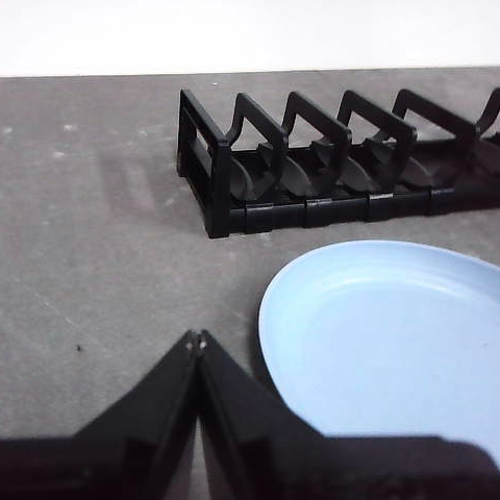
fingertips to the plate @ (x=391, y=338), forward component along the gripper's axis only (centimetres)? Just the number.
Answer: 13.4
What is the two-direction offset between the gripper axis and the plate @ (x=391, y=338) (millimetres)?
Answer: right by 117, down by 77
